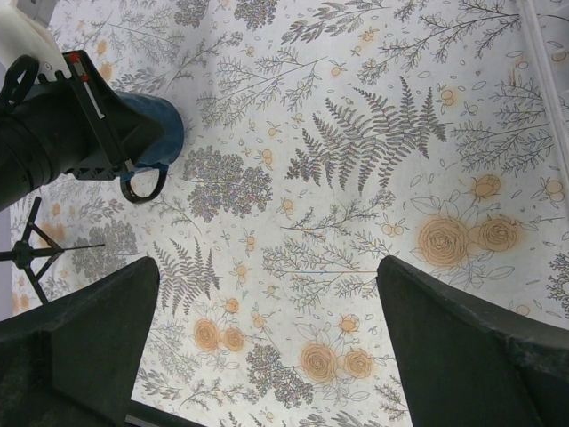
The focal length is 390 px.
range to point (303, 211): 39.6 centimeters.
point (452, 157) distance from viewpoint: 32.9 centimeters.
farther from viewpoint point (362, 310) vs point (244, 133): Point (244, 133).
spatial distance point (303, 211) to point (244, 133): 11.2 centimeters.
farther of point (532, 243) and point (121, 318): Point (532, 243).
point (405, 194) distance from viewpoint: 34.7 centimeters.
